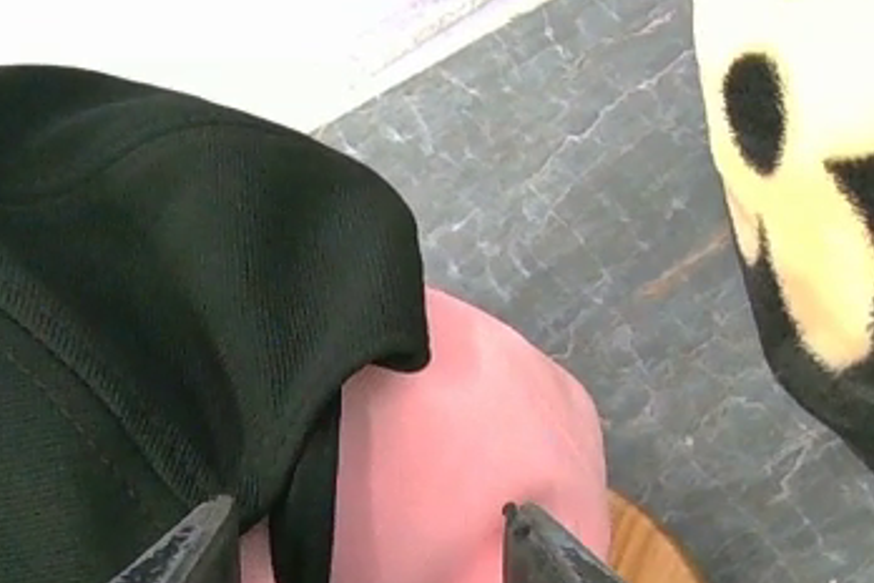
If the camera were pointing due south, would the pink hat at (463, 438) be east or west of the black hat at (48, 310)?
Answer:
West.
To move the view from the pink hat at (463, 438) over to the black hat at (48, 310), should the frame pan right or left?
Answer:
Left.
